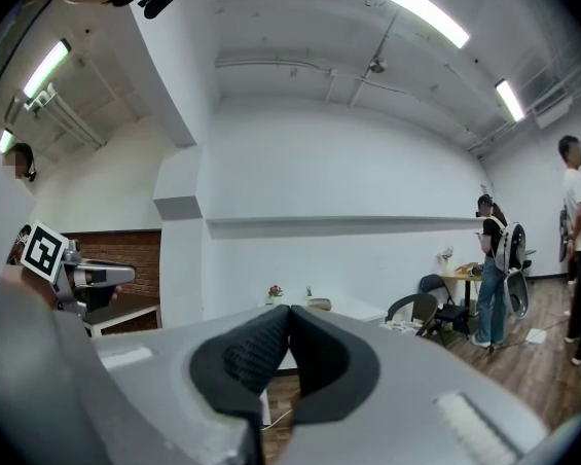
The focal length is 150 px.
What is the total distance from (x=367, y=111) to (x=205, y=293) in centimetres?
294.2

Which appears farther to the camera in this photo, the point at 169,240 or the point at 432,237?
the point at 432,237

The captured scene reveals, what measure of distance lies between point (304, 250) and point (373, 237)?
2.539 feet

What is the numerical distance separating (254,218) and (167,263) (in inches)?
33.56

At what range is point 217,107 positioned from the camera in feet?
4.819

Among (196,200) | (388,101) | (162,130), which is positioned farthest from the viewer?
(388,101)

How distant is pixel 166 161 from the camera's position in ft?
3.588

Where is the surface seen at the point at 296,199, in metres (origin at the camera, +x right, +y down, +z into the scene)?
(0.055, -0.296, 1.351)

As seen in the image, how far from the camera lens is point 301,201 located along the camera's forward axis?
1351 mm

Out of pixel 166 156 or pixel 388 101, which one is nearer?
pixel 166 156

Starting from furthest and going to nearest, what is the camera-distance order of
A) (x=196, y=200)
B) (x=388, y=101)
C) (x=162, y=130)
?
(x=388, y=101) > (x=162, y=130) > (x=196, y=200)

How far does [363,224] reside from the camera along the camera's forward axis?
1557 millimetres

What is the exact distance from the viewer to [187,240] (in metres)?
1.156

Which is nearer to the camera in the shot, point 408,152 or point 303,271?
point 303,271

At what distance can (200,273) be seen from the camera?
3.682ft

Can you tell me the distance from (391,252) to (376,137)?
1.446m

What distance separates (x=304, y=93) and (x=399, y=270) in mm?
2444

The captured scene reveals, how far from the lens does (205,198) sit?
48.48 inches

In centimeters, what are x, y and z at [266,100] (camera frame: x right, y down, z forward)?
(-29.6, -164.4, 156.5)

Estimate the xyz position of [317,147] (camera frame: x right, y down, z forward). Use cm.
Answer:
(28.1, -88.9, 149.1)

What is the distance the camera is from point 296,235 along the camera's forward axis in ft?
4.773

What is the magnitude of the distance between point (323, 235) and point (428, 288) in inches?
57.52

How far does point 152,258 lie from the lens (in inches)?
49.66
